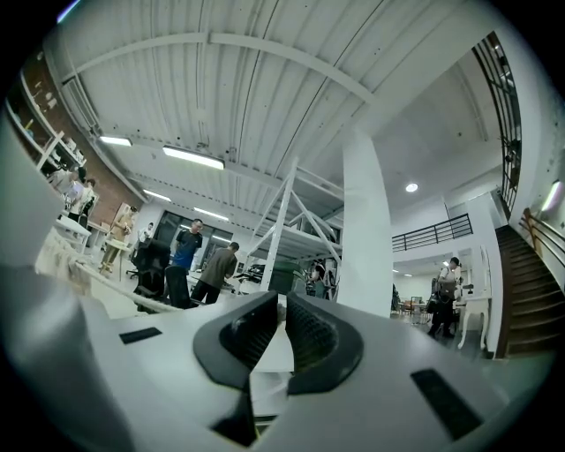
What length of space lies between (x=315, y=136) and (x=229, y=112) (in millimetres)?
1220

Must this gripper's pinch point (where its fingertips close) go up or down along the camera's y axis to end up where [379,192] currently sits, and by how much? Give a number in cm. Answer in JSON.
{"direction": "up", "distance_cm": 29.7}

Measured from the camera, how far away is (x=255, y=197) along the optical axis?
3.358 meters

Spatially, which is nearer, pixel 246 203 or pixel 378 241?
pixel 378 241

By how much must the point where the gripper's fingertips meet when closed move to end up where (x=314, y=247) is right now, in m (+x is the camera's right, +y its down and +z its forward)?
(0.257, 0.109, 0.940)

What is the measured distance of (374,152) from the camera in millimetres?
1017

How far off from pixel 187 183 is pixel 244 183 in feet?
6.338

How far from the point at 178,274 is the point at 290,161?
2164 mm

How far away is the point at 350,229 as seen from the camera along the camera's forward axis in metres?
0.799

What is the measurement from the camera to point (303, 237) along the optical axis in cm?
85.2

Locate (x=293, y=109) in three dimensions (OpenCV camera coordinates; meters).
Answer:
(0.119, -1.406, 1.276)

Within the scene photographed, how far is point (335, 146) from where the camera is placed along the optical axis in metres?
1.464

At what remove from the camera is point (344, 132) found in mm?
1228

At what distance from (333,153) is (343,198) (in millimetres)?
929

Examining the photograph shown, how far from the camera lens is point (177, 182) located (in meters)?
3.279

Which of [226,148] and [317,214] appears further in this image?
[226,148]

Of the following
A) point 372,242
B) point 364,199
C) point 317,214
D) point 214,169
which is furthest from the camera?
point 214,169

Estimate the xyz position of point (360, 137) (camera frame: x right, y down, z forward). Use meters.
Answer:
(0.739, -0.866, 1.034)

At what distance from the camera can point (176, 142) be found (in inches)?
75.34

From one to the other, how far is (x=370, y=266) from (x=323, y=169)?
5.506 ft

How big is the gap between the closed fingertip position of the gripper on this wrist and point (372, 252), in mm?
726

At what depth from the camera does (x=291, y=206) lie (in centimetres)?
137.9

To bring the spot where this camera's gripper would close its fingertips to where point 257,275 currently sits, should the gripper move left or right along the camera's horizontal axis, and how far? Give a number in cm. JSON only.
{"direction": "left", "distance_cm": 30.3}

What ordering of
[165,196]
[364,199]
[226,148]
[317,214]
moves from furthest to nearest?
[165,196] → [226,148] → [317,214] → [364,199]

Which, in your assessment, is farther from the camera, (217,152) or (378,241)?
(217,152)

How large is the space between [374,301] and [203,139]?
2.954 meters
